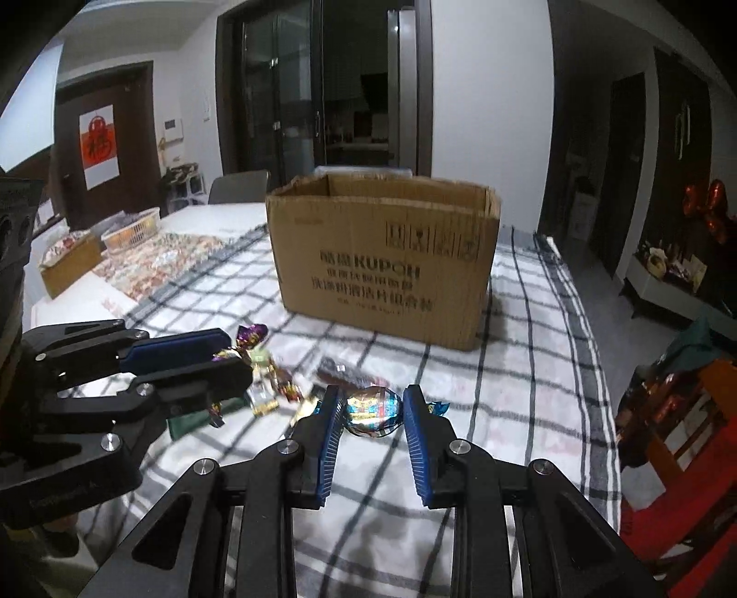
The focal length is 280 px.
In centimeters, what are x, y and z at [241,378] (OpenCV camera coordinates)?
(-5.6, 2.6, 11.0)

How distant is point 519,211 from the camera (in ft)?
4.049

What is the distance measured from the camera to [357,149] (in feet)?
10.436

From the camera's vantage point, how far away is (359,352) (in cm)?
29.9

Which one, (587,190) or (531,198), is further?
(587,190)

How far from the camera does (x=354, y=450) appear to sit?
0.208m

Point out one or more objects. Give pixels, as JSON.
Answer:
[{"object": "basket", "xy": [134, 230]}]

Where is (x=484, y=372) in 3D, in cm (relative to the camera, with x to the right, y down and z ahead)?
(11.4, 5.7, 27.0)

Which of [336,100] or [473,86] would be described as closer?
[473,86]

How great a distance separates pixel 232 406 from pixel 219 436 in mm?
33

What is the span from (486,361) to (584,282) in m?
2.313

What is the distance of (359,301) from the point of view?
30.0 cm

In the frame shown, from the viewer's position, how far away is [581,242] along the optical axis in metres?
2.662

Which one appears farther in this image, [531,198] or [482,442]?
[531,198]

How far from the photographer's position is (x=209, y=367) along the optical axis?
3.86 inches

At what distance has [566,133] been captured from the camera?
7.789ft

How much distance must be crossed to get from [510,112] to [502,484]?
4.844 ft

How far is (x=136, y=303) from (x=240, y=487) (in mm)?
530
